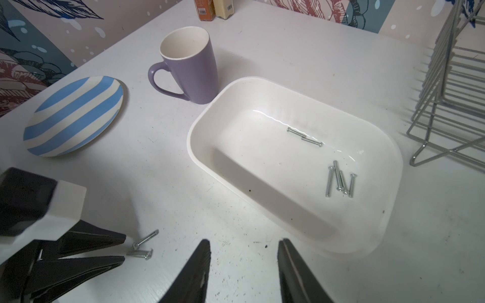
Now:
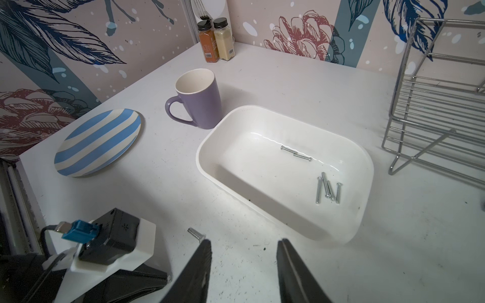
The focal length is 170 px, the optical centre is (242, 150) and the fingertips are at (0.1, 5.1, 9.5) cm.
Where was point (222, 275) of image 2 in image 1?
[219, 274]
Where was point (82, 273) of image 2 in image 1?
out of view
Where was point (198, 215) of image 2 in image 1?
[191, 205]
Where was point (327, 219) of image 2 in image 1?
[338, 216]
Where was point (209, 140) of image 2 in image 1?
[203, 119]
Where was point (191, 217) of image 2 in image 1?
[183, 207]
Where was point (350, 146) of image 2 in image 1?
[374, 133]
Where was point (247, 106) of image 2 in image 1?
[249, 78]
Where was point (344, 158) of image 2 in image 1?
[366, 147]
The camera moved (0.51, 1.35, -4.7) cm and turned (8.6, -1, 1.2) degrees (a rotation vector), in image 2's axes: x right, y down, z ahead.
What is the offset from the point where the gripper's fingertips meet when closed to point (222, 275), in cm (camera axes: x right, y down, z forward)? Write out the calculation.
Match in image 1: (219, 274)
Lens distortion: small
Without the rotation = (219, 274) rotated by (-8.6, 1, -1.2) degrees = (222, 318)
Shift in y = 318 - 275 = 43 px
Pixels from centre = 318 - 150 = 168 px
Depth = (focal length * move down - pixels from centre * move ahead) / shift = (170 * 1.35 - 168 * (-4.7)) / 43 = (229.5 - (-789.6)) / 43 = 1019.1 / 43 = 23.7 cm
Right of the camera ≈ -2.8 cm
Down from the camera ≈ 16.3 cm
Offset = (right, down, depth) - fingertips = (-2.8, 16.3, 23.7) - (0.1, 5.1, 9.5) = (-2.9, 11.2, 14.2) cm
Is that point where the fingertips would close? no
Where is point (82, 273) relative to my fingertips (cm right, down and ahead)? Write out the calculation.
Match in image 1: out of view, so can't triangulate
Depth by eye ≈ 13.7 cm
Right of the camera ≈ -12.9 cm
Down from the camera ≈ 9.3 cm
Offset = (right, down, depth) - fingertips = (-12.9, 9.3, 13.7) - (0.1, 5.1, 9.5) = (-13.0, 4.2, 4.2) cm
Is that point where the fingertips would close? no
